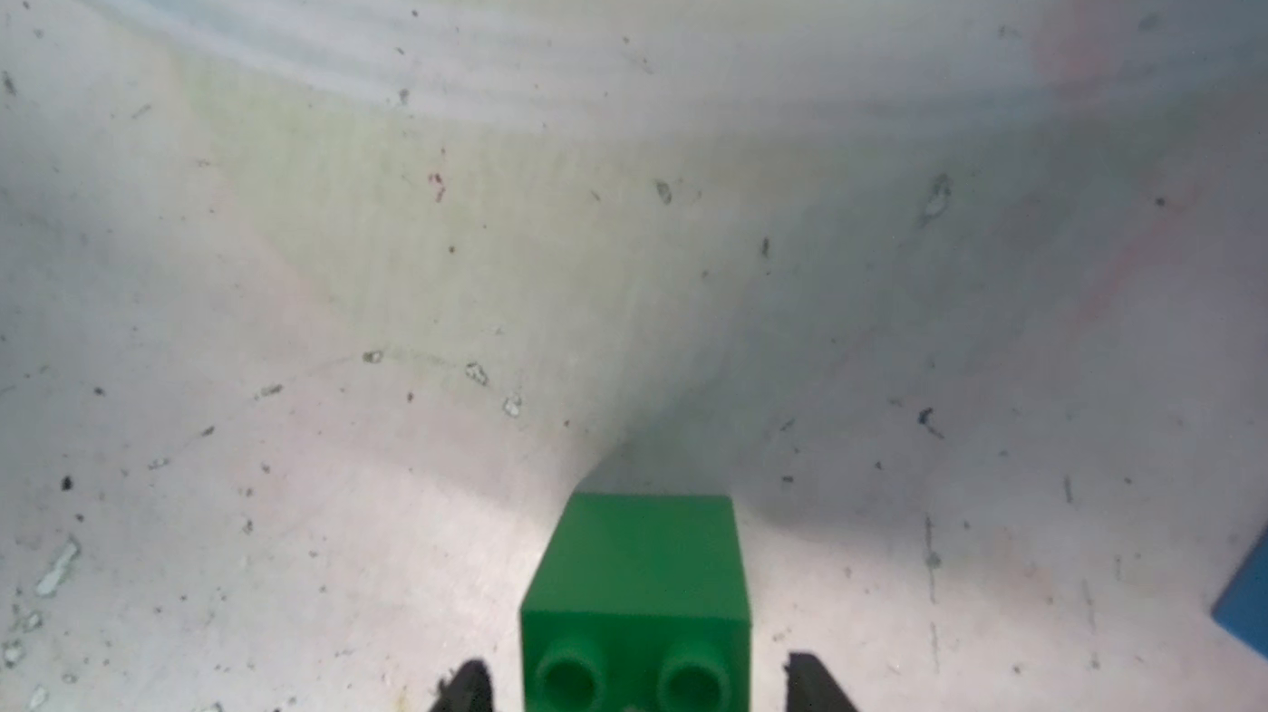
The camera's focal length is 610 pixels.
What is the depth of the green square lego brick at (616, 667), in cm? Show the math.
Physical size ≈ 3.1 cm
Edge pixels: (523, 667), (750, 667)
Apparent size = 750 − 523 = 227 px
Distance from the camera = focal length × physical size ÷ apparent size = 610 × 3.1 ÷ 227 = 8.3 cm
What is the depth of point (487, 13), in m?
0.12
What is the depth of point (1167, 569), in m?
0.12
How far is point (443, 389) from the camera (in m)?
0.13
